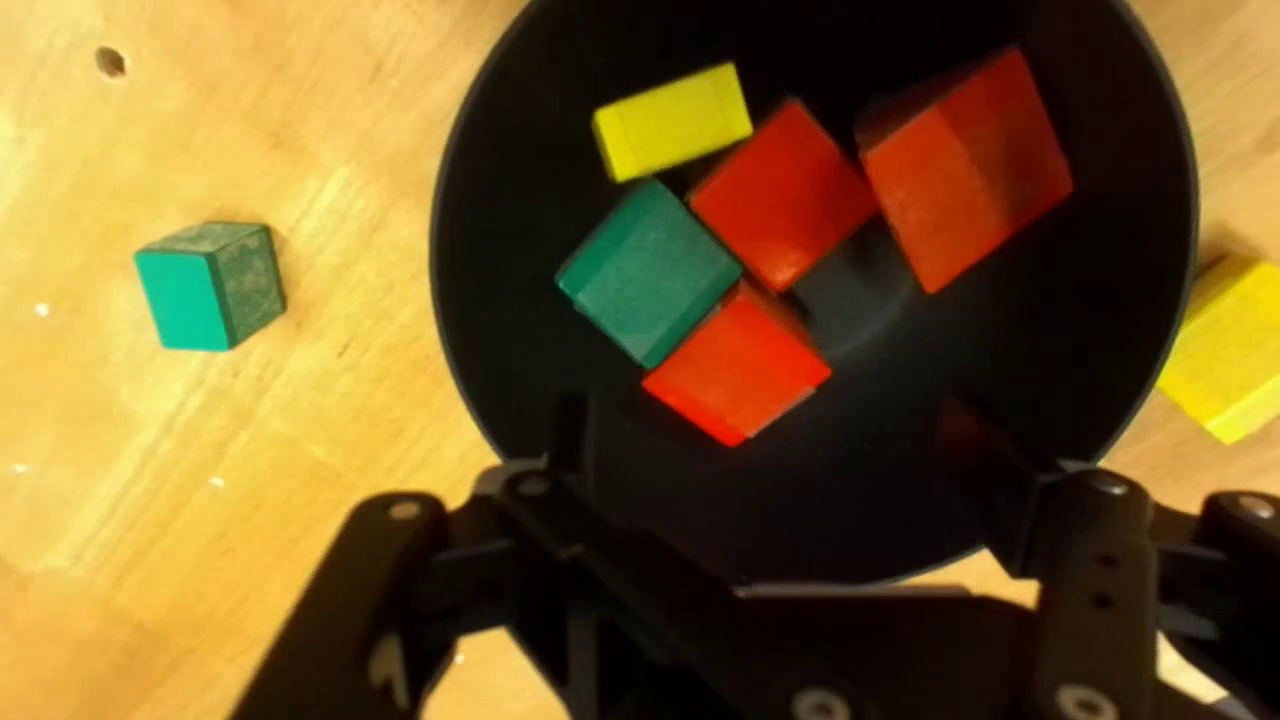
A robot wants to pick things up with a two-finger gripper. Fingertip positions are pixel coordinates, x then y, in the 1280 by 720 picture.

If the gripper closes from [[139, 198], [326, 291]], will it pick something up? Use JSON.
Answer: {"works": true}

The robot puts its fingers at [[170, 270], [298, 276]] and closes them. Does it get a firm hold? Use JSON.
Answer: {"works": true}

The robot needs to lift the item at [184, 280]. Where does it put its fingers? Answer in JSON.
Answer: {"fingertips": [[217, 159], [246, 372]]}

